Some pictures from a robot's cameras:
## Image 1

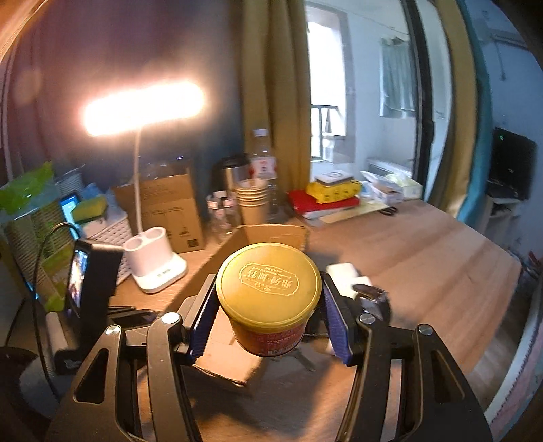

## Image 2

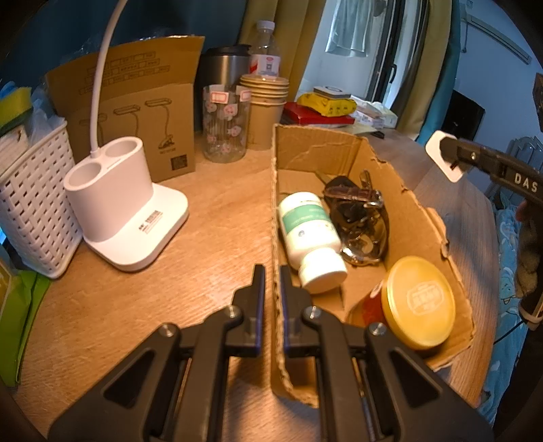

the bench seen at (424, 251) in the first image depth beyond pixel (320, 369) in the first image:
15.4 cm.
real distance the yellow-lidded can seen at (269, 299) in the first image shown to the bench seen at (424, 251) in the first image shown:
41.5 cm.
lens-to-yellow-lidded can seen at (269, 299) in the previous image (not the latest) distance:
9.8 cm.
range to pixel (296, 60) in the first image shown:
40.0 cm.
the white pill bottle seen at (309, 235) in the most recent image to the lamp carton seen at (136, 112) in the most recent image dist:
20.9 cm.
